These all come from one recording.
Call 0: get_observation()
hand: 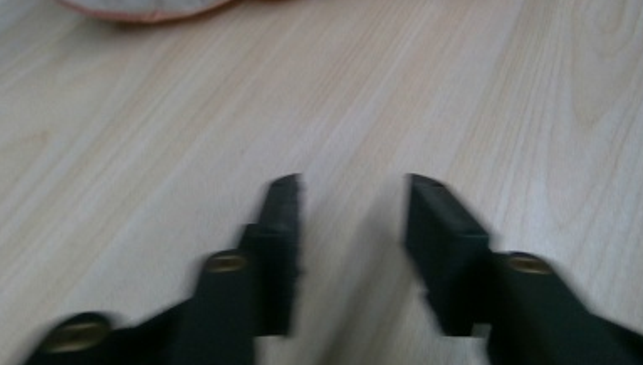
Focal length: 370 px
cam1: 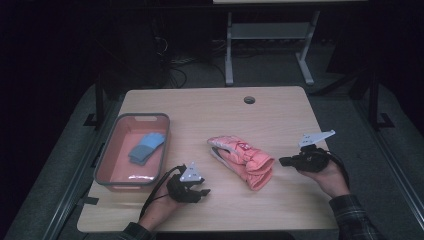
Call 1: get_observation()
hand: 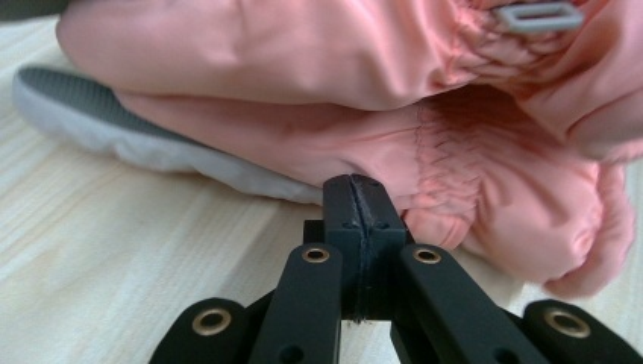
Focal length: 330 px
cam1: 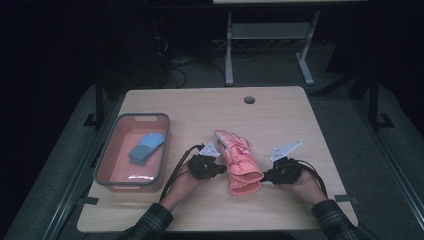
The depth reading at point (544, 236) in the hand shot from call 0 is five inches.
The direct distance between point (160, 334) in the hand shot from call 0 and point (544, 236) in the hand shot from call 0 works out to four inches.
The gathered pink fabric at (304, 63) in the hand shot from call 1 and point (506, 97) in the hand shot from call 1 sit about three inches from each other.
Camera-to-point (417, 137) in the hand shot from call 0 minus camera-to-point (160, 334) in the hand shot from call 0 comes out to three inches.
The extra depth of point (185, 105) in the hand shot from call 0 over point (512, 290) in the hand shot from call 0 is three inches.
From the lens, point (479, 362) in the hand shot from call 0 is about four inches away.
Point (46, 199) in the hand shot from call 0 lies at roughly five inches from the camera.
